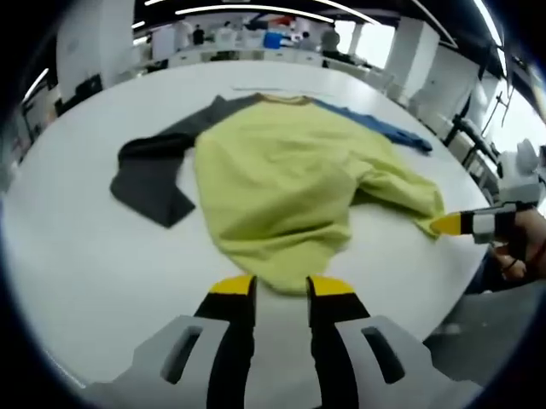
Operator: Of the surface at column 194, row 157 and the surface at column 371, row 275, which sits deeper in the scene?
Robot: Out of the surface at column 194, row 157 and the surface at column 371, row 275, the one further from the camera is the surface at column 194, row 157.
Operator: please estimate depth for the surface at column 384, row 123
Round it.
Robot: From the viewpoint of this photo, the surface at column 384, row 123 is 39 centimetres away.
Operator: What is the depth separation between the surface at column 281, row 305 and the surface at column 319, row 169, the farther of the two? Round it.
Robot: The surface at column 319, row 169 is farther from the camera than the surface at column 281, row 305 by 3 centimetres.
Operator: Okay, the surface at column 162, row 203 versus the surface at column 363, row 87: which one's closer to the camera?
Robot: Between the surface at column 162, row 203 and the surface at column 363, row 87, the one more in the foreground is the surface at column 162, row 203.
